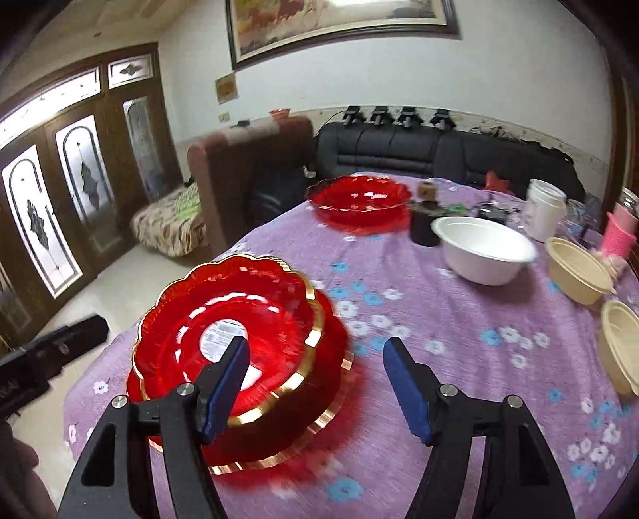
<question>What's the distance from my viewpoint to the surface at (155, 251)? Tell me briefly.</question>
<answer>From where the picture was taken, the surface at (155, 251) is about 213.0 cm away.</answer>
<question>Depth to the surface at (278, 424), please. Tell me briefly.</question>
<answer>Seen from the camera, the surface at (278, 424) lies at a depth of 12.4 cm.</answer>
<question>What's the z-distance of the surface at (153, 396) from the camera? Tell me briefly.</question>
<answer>The surface at (153, 396) sits 13.4 cm from the camera.</answer>
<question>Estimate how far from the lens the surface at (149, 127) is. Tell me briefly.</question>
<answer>The z-distance from the camera to the surface at (149, 127) is 207.7 cm.</answer>
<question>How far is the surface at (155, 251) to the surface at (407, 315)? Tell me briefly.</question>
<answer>The real-world distance between the surface at (155, 251) and the surface at (407, 315) is approximately 258.4 cm.</answer>
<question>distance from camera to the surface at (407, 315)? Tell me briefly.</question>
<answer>Relative to the camera, the surface at (407, 315) sits at a depth of 25.0 cm.</answer>
